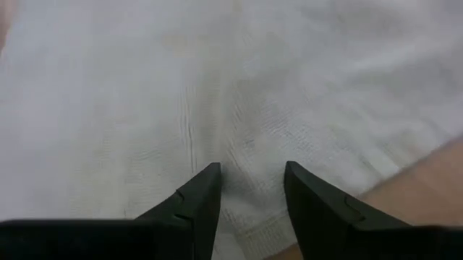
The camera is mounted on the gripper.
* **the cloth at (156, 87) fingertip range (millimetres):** 82
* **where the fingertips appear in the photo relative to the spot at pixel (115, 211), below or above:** above
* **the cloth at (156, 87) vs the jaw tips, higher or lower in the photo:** higher
